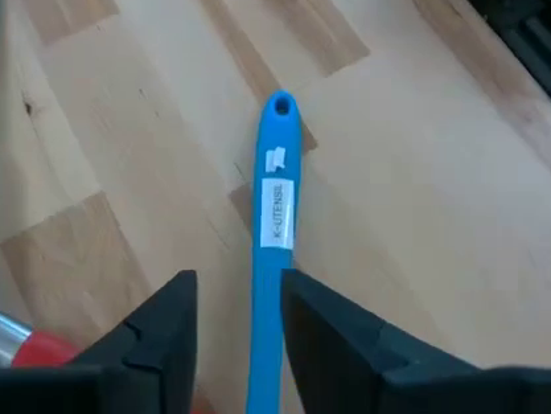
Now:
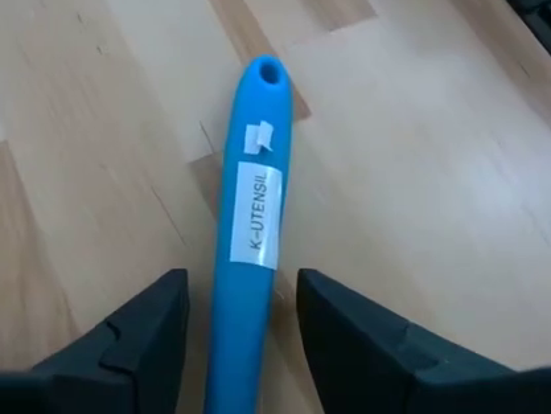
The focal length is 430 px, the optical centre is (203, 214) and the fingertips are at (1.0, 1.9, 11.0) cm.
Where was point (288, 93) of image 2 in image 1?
[297, 120]
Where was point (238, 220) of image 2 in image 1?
[264, 220]
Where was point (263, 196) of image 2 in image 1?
[280, 200]
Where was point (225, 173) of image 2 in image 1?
[254, 193]
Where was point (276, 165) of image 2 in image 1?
[289, 177]
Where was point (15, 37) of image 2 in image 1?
[98, 114]
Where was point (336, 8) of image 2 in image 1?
[336, 51]
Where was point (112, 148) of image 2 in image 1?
[175, 189]
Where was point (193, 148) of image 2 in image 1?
[231, 183]
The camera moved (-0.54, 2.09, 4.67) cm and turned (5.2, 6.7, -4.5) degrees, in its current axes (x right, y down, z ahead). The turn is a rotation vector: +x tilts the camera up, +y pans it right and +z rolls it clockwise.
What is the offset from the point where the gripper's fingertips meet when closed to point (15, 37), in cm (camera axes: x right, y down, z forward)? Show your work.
Same point in image 1: (98, 114)
Lens distortion: small
With the camera's turn undone = (98, 114) rotated by (-5.2, -6.7, 4.5) degrees = (52, 142)
Disparity in y = 142 - 37 = 105 px
Pixels from centre = 142 - 214 = -72 px
Depth = (focal length * move down - pixels from centre * move ahead) / disparity = (430 * 2.09 - (-72) * 4.67) / 105 = (898.7 - (-336.24)) / 105 = 1234.94 / 105 = 11.8 cm
Right of the camera = (x - centre x) * depth / focal length = (15 - 203) * 11.8 / 430 = -5.2 cm
Down from the camera = (y - centre y) * depth / focal length = (37 - 214) * 11.8 / 430 = -4.9 cm
Offset = (right, down, depth) - fingertips = (-5.2, -4.9, 11.8) - (1.0, 1.9, 11.0) = (-6.2, -6.8, 0.8) cm
Between the fingers? no
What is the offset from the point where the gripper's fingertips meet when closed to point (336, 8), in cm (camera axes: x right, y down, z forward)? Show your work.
Same point in image 1: (336, 51)
Lens distortion: small
With the camera's turn undone = (336, 51) rotated by (-5.2, -6.7, 4.5) degrees = (290, 107)
Disparity in y = 107 - 8 = 99 px
Pixels from centre = 107 - 214 = -107 px
Depth = (focal length * move down - pixels from centre * move ahead) / disparity = (430 * 2.09 - (-107) * 4.67) / 99 = (898.7 - (-499.69)) / 99 = 1398.39 / 99 = 14.1 cm
Right of the camera = (x - centre x) * depth / focal length = (336 - 203) * 14.1 / 430 = 4.4 cm
Down from the camera = (y - centre y) * depth / focal length = (8 - 214) * 14.1 / 430 = -6.8 cm
Offset = (right, down, depth) - fingertips = (4.4, -6.8, 14.1) - (1.0, 1.9, 11.0) = (3.4, -8.7, 3.1) cm
Between the fingers? no
